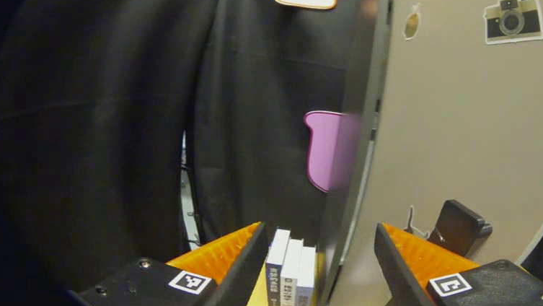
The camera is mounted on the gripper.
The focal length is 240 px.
distance camera the spot at (386, 86)
A: 10 inches
B: 18 inches
A
distance camera the spot at (309, 221)
A: 29 inches
B: 19 inches
C: 44 inches
D: 13 inches
A
distance camera the spot at (232, 94)
A: 24 inches
B: 50 inches
C: 103 inches
D: 12 inches
A
distance camera the spot at (364, 162)
A: 6 inches
B: 4 inches
C: 2 inches
D: 11 inches
D
distance camera the spot at (396, 24)
A: 8 inches
B: 14 inches
C: 24 inches
A
distance camera the spot at (311, 174)
A: 43 inches
B: 69 inches
C: 110 inches
D: 27 inches
D
How far away from the viewer does the spot at (259, 89) sit?
A: 50 inches
B: 12 inches
C: 25 inches
D: 102 inches
C
Checking: how far is the spot at (259, 89) from the spot at (309, 221)?
A: 14 inches
B: 20 inches
C: 9 inches
D: 29 inches
B
